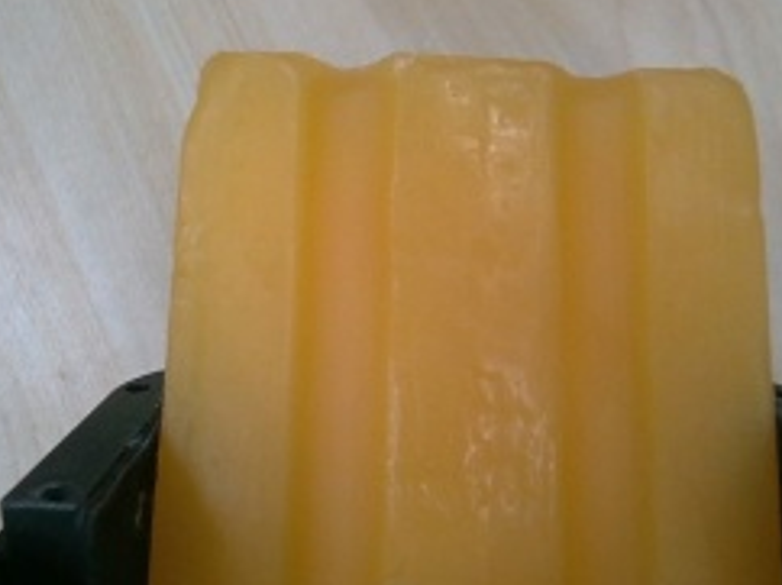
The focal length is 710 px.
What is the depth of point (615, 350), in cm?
7.7
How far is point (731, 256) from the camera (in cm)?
7.9
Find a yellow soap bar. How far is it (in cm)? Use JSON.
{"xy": [470, 512], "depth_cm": 7.3}
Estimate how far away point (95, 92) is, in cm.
15.8
